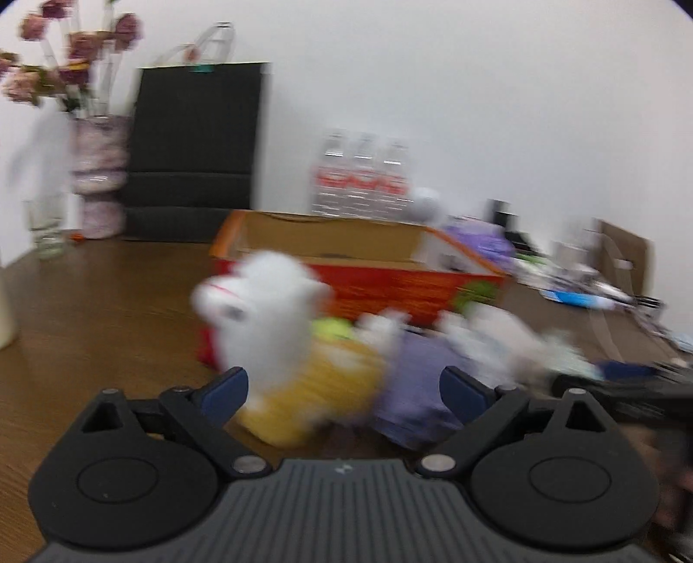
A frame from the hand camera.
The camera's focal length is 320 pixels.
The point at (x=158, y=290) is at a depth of 34.3 centimetres.
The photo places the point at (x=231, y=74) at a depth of 42.3 centimetres.
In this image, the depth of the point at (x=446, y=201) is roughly 70.6 centimetres.
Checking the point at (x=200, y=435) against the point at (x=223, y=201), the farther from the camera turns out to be the point at (x=223, y=201).
